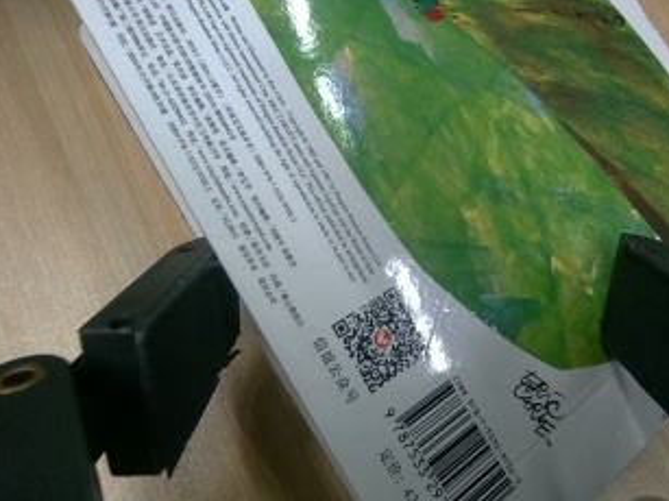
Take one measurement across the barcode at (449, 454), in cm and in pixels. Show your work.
Physical size ~ 1.2 cm
Edges: (430, 466), (482, 435)
Size in the image = sqrt((482 - 430)**2 + (466 - 435)**2) = 61 px
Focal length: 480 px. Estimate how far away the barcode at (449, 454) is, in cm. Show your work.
Distance from the camera = focal length * physical size / size in the image = 480 * 1.2 / 61 = 9.4 cm
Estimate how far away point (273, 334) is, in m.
0.086
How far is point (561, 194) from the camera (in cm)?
11.0
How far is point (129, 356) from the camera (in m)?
0.063
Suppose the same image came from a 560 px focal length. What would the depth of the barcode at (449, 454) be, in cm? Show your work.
Distance from the camera = focal length * physical size / size in the image = 560 * 1.2 / 61 = 11.0 cm
